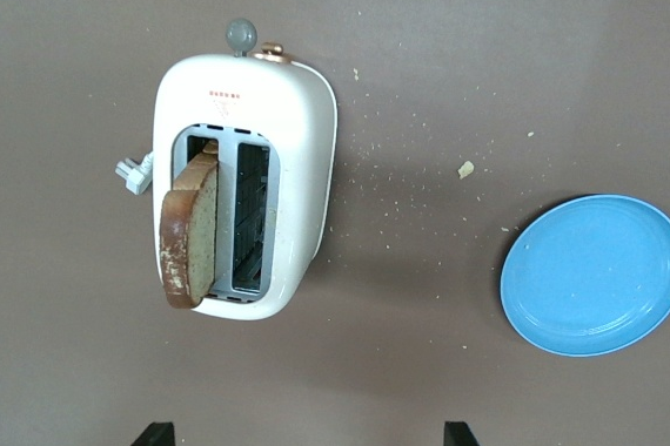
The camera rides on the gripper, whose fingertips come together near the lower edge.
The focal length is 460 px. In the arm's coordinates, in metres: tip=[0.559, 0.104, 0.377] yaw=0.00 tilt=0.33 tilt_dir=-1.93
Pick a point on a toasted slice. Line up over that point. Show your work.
Toasted slice: at (188, 208)
Going straight down, the gripper lands at: (369, 184)
Error right in the picture ~ -0.112 m
Error up in the picture ~ 0.035 m, after correcting for the viewing angle (in raw pixels, the point is below the landing spot)
Picture right, in the arm's axes = (cos(yaw), sin(yaw)) = (cos(0.00), sin(0.00)) = (1.000, 0.000)
Picture up, in the arm's axes = (-sin(yaw), cos(yaw)) = (0.000, 1.000)
Move = error right * picture right + error up * picture up = -0.112 * (1.000, 0.000) + 0.035 * (0.000, 1.000) = (-0.112, 0.035) m
Target = tip + move = (0.559, 0.104) + (-0.112, 0.035) = (0.447, 0.139) m
Length of the move = sqrt((-0.112)**2 + 0.035**2) = 0.117 m
Already lined up (within 0.02 m)? 0.117 >= 0.02, so no
